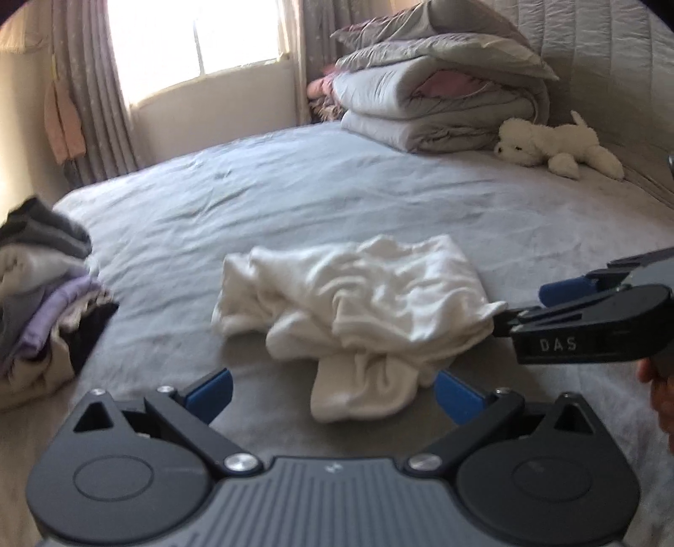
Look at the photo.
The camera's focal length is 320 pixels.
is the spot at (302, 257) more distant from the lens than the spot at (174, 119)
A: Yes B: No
B
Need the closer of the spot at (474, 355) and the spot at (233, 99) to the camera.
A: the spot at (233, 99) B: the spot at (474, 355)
B
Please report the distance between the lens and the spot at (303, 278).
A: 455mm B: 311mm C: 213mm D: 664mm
C
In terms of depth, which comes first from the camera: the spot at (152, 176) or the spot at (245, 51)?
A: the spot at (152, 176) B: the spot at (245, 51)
A
